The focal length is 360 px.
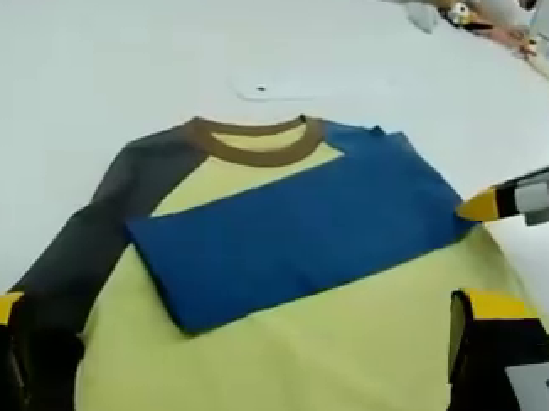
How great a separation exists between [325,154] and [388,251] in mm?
118

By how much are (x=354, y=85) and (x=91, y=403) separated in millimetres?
483

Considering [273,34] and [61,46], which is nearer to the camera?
[61,46]

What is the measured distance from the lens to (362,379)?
0.666ft

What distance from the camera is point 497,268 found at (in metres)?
0.290

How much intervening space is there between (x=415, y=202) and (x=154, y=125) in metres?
0.261

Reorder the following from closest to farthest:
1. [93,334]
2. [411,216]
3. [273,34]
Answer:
[93,334], [411,216], [273,34]

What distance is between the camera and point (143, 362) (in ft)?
0.583

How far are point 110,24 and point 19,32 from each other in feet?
0.512

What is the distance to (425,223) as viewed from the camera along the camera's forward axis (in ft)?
1.003

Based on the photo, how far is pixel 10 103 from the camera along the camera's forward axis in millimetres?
295

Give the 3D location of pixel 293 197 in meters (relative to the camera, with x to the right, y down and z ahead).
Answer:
(0.016, -0.006, 0.292)

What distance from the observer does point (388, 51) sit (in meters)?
0.634

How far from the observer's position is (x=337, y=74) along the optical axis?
1.623ft

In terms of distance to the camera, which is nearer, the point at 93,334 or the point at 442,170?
the point at 93,334

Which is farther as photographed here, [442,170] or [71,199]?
[442,170]

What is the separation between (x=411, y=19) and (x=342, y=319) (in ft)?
3.251

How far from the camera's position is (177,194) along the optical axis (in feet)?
0.881

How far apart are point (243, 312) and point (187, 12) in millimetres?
560

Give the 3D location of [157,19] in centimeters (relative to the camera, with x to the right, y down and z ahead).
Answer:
(-19.6, -31.0, 52.0)

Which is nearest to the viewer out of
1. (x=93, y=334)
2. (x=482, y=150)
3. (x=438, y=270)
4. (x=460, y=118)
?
(x=93, y=334)

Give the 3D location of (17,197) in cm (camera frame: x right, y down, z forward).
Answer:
(-19.8, 0.3, 22.7)

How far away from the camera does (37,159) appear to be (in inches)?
10.18
